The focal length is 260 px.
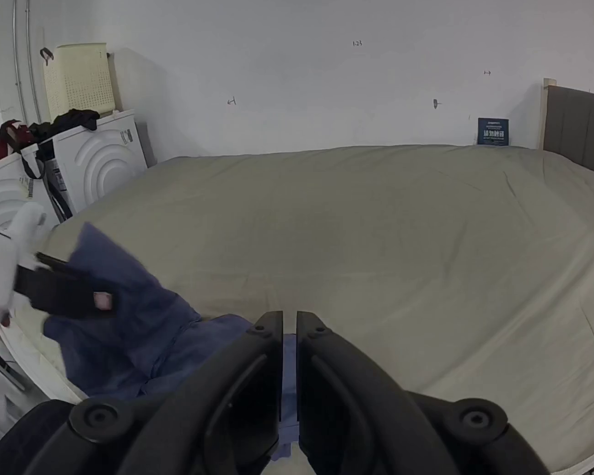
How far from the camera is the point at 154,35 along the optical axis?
0.996 meters

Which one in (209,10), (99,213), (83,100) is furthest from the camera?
(83,100)

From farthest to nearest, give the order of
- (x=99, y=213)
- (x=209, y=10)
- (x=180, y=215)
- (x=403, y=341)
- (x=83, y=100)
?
(x=83, y=100), (x=209, y=10), (x=99, y=213), (x=180, y=215), (x=403, y=341)

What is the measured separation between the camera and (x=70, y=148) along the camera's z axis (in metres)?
0.815

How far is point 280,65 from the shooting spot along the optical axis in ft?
3.308

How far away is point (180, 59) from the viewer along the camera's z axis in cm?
106.1

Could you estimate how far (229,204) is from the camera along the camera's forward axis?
693mm

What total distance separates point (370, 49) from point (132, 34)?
1.371m

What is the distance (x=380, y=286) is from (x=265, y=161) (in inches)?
31.01

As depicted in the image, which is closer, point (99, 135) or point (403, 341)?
point (403, 341)

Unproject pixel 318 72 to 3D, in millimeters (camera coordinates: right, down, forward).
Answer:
(99, -731, 994)

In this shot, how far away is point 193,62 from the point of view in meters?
1.065

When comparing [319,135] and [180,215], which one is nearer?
[180,215]

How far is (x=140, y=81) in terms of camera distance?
1.168m

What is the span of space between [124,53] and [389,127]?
161.4 cm

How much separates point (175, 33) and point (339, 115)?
0.992 m

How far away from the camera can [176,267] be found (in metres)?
0.483

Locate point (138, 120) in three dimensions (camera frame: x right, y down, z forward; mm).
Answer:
(-1006, -708, 1318)

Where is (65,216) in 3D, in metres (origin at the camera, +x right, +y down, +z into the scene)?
(-1.062, -0.055, 0.881)

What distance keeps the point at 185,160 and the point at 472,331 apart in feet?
4.392

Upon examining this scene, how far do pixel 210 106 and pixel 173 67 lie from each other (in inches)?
13.19

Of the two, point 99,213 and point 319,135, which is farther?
point 319,135

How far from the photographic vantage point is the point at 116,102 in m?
1.233
